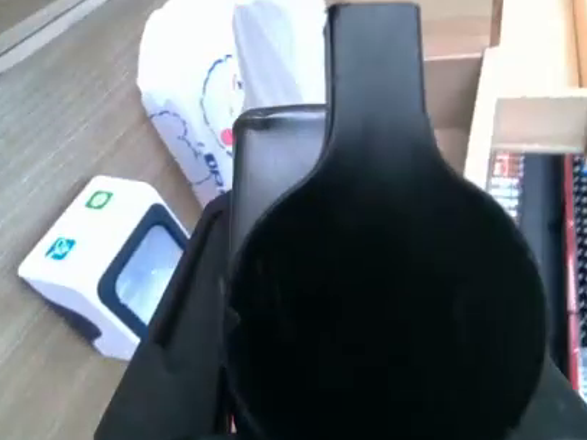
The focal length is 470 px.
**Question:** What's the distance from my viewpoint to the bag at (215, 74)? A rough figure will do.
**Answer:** Roughly 0.35 m.

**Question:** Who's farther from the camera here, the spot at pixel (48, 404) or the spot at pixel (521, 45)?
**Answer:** The spot at pixel (521, 45) is the farther one.

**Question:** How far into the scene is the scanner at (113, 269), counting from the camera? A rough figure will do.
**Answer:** Looks like 0.29 m.

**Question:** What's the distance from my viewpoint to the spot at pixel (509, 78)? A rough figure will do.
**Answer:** Somewhere near 0.90 m.

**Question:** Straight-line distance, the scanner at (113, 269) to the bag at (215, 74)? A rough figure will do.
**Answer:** Around 0.16 m.

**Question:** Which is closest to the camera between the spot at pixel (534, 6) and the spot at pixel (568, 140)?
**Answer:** The spot at pixel (568, 140) is nearer the lens.

